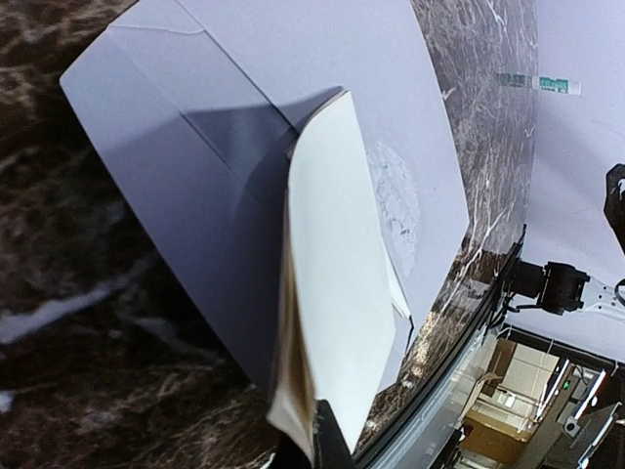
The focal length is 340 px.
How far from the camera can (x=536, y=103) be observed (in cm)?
51.3

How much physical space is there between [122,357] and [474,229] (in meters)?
0.28

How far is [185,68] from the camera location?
0.06m

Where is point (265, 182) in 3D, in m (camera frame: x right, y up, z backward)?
(-0.010, 0.014, -0.086)

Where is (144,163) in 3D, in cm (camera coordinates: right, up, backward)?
(-3.3, 1.5, -6.2)

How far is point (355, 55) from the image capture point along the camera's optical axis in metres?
0.10

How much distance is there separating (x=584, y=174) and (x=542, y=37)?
31.8cm

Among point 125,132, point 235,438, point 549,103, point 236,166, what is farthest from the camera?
point 549,103

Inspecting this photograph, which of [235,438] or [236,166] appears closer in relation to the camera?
[236,166]

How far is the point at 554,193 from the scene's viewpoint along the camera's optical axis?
0.62m

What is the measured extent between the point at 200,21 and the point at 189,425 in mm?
110

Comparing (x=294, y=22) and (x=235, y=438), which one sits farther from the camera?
(x=235, y=438)

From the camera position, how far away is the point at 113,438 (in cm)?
6.9

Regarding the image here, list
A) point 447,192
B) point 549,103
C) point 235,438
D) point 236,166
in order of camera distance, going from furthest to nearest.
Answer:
point 549,103
point 447,192
point 235,438
point 236,166

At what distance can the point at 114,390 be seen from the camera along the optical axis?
0.223 feet

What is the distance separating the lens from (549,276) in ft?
1.58

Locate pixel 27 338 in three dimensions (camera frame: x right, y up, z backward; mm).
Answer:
(-57, -21, -51)

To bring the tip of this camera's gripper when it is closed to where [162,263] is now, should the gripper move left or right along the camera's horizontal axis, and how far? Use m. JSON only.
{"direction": "left", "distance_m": 0.035}

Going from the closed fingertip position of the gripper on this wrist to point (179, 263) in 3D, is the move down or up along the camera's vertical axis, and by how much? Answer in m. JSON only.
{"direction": "up", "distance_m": 0.048}

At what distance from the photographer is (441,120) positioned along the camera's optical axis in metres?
0.16

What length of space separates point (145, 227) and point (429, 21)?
0.16m

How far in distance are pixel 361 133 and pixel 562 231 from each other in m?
0.77

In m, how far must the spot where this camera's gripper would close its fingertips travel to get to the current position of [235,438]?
0.04

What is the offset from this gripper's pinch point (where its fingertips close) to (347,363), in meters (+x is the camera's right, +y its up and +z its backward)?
(0.014, 0.005, -0.030)

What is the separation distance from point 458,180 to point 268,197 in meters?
0.16

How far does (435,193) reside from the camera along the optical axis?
0.570 ft

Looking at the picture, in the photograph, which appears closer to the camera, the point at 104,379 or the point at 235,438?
the point at 104,379
